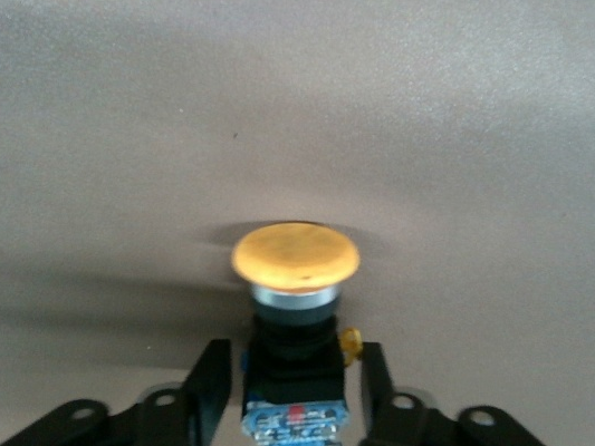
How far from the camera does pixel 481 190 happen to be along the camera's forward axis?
15.2 centimetres

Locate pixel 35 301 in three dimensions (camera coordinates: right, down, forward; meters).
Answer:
(-0.090, 0.027, 0.154)

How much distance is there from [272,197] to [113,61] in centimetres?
6.3

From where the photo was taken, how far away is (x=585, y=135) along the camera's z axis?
14.8 cm

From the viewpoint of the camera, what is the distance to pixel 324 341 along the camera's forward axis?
135 millimetres

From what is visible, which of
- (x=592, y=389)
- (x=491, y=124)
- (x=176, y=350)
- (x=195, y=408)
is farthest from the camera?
(x=592, y=389)

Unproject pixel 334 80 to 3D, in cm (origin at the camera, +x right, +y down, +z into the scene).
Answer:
(1.2, -4.5, 13.6)

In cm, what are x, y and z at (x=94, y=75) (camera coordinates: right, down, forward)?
(-6.0, -4.4, 13.1)

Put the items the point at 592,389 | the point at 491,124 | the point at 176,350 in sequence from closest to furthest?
the point at 491,124
the point at 176,350
the point at 592,389

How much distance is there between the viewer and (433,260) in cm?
16.0

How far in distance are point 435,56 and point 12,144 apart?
0.442ft

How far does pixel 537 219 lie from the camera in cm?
15.8

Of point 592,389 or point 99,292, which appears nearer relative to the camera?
point 99,292

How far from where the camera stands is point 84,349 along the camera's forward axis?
162 mm

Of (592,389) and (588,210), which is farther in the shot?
(592,389)

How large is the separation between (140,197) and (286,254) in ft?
0.179

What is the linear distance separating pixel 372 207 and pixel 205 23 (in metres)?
0.079

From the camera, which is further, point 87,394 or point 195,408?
point 87,394

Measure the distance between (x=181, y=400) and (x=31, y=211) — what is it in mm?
79

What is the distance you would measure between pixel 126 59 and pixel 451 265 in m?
0.131

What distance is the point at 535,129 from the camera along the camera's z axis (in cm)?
14.6

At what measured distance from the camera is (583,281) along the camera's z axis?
0.169 metres

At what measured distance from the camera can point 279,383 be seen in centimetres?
13.2
